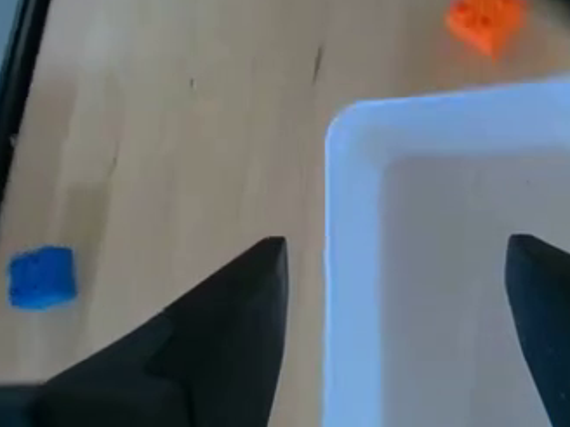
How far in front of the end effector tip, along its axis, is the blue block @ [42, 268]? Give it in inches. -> 8.1 inches
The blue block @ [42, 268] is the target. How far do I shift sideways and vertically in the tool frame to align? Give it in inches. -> 7.9 inches left, then 4.7 inches down
